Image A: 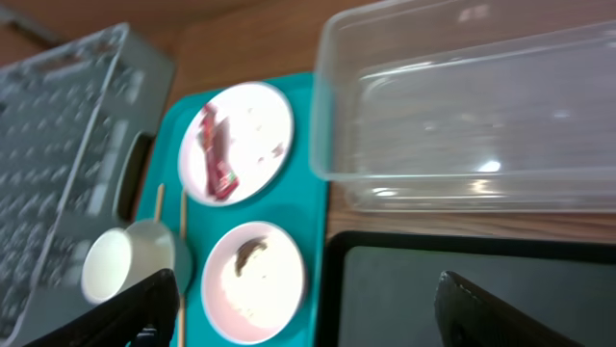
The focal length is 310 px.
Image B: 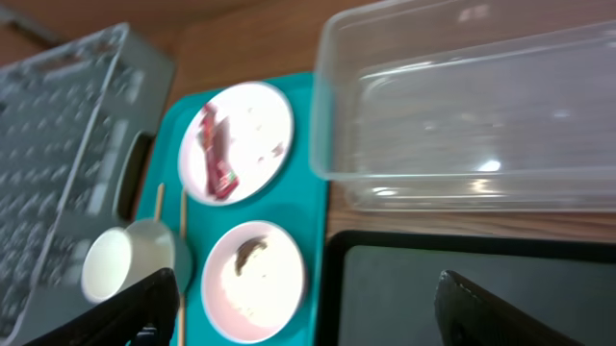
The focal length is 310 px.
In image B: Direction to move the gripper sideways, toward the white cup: left.
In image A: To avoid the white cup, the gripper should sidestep right.
